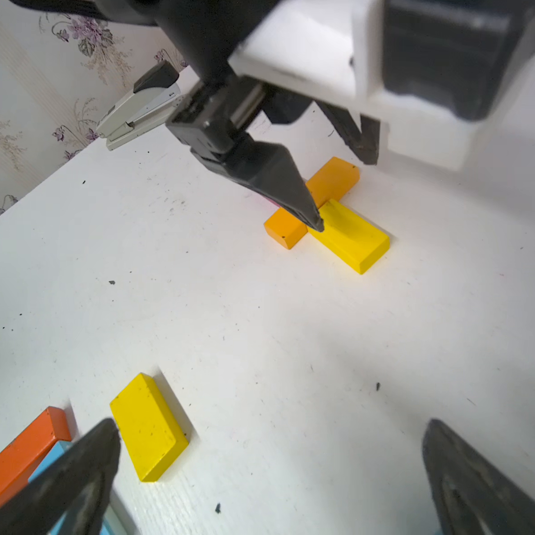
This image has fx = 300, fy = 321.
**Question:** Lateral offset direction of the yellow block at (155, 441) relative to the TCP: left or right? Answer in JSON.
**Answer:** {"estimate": "left"}

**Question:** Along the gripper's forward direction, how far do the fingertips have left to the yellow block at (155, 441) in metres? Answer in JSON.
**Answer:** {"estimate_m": 0.063}

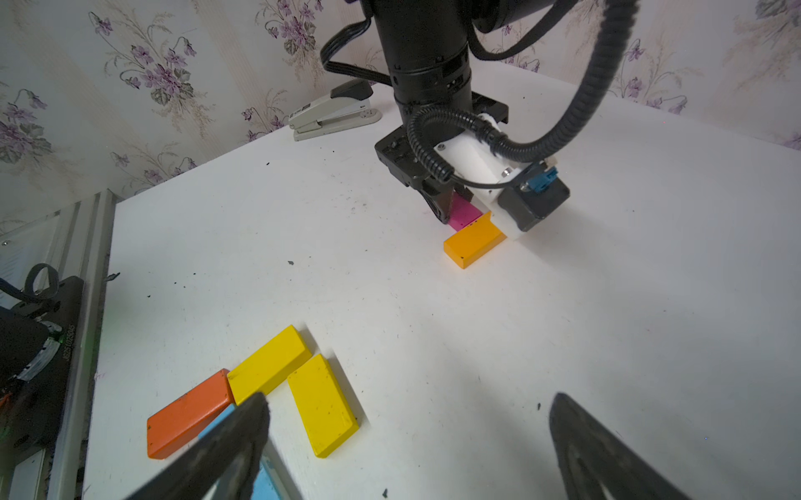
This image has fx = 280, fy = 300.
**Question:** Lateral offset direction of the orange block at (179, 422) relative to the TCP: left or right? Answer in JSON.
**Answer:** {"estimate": "left"}

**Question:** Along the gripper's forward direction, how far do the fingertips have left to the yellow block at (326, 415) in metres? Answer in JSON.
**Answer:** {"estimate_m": 0.065}

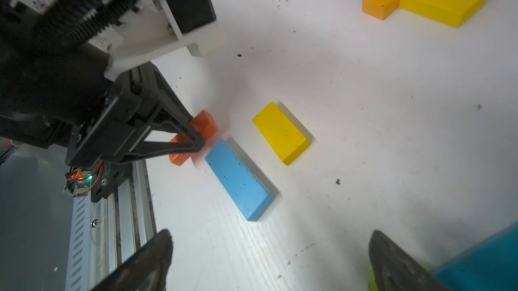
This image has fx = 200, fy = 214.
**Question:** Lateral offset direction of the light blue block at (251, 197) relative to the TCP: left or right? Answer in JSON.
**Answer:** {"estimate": "left"}

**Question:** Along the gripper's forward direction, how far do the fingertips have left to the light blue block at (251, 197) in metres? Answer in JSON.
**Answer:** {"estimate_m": 0.069}

